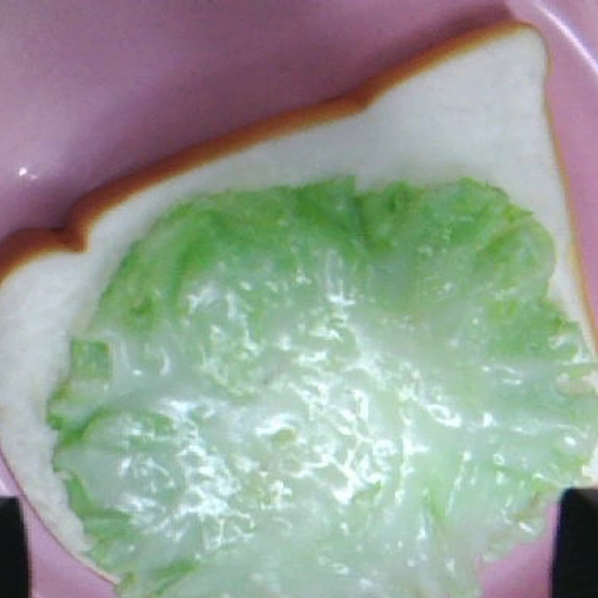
Would the gripper have to move left or right to meet the white bread slice?
Right, that's it.

From the fingertips, how far forward (along the gripper axis) is the white bread slice? Roughly is fine.
Something like 5 centimetres.

In the image seen by the wrist camera, must the arm shift upward or downward to aim at the white bread slice?
Go up to aim at the white bread slice.

